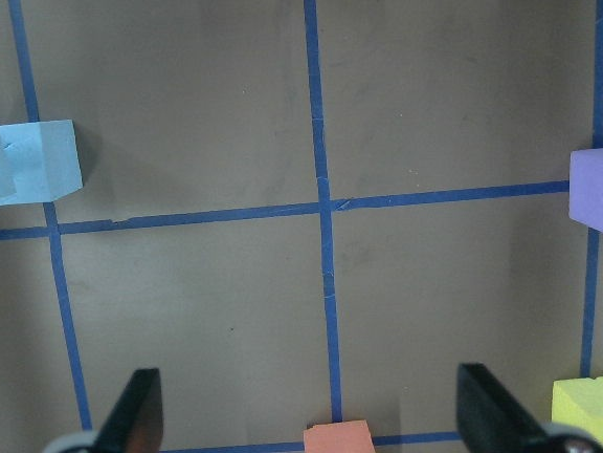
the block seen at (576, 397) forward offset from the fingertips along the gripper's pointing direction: 0.258 m.
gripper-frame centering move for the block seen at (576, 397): Right 0.261 m, down 0.147 m.
